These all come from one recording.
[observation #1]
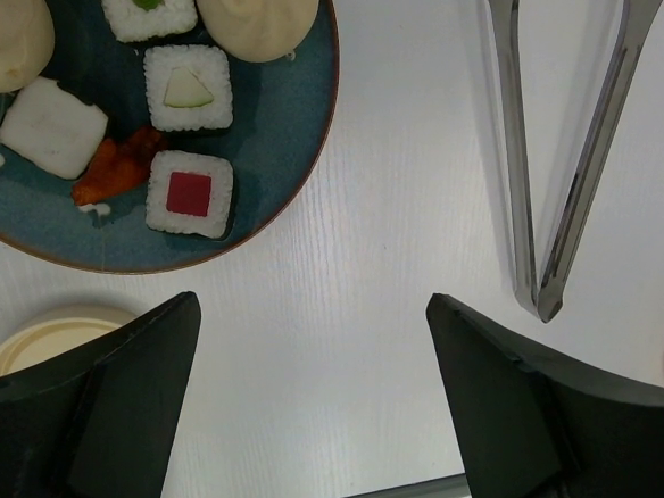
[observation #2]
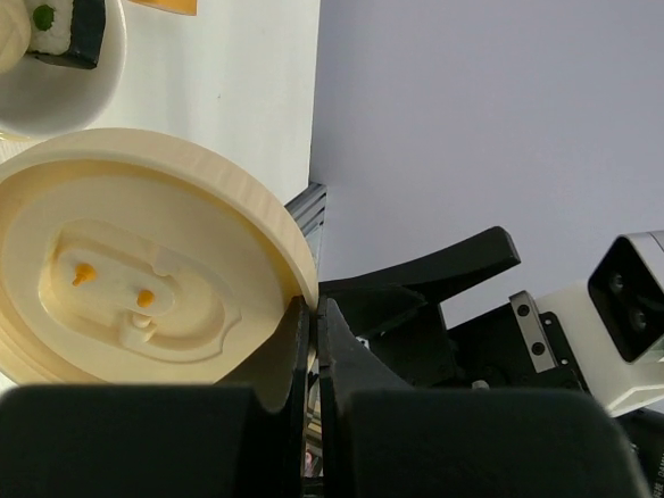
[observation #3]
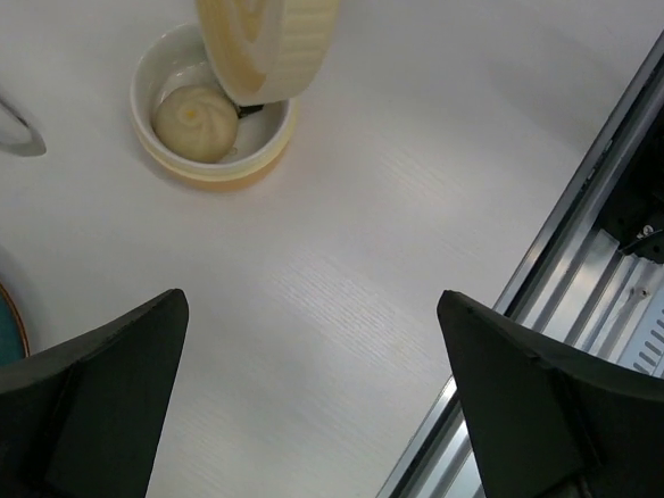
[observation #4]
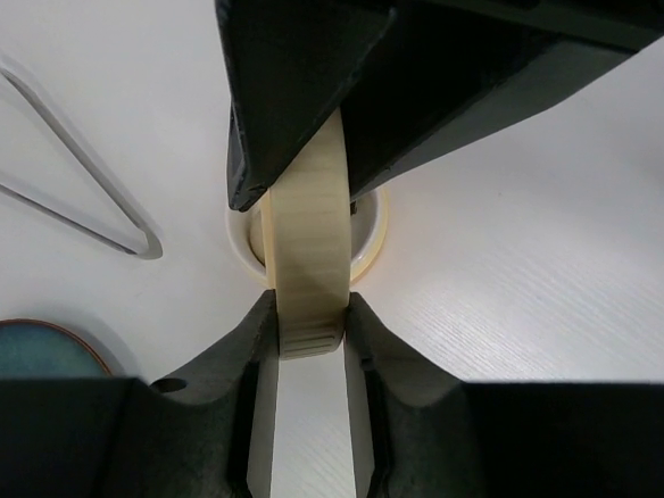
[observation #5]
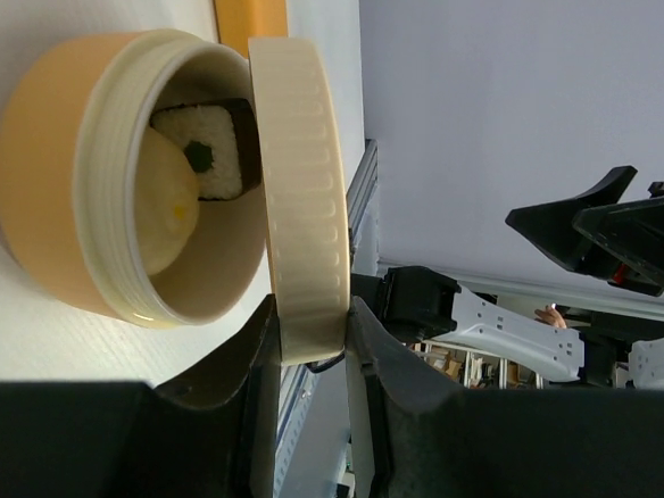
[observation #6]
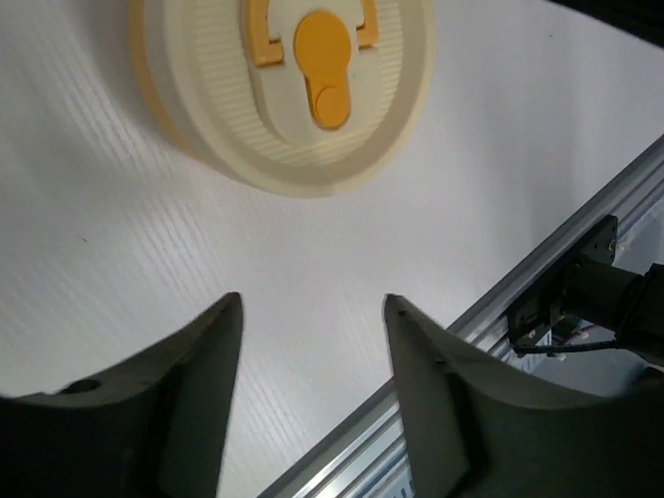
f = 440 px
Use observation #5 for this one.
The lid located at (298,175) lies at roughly 11.5 cm from the camera.
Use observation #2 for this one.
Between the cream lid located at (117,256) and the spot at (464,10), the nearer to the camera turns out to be the cream lid located at (117,256).
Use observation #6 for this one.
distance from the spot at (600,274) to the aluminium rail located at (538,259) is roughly 6.4 cm
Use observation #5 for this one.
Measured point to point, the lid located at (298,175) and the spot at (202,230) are 12.0 cm apart.
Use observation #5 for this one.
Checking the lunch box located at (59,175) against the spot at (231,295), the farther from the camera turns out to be the spot at (231,295).
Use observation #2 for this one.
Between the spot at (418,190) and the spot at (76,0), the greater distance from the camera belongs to the spot at (418,190).
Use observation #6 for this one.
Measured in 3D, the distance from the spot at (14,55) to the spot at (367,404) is 30.8 cm.
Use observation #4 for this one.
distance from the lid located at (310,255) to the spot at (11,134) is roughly 44.2 cm
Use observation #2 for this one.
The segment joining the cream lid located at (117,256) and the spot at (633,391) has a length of 20.2 cm.
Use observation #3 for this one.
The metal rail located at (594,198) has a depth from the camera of 39.5 cm.
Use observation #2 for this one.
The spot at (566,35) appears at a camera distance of 57.5 cm.
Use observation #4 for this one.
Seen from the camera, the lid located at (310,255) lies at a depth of 11.6 cm.
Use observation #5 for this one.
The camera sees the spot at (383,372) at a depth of 8.3 cm.
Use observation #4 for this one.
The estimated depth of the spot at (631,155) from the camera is 33.3 cm.
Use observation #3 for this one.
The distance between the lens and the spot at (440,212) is 37.3 cm.
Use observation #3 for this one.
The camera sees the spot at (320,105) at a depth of 36.8 cm.
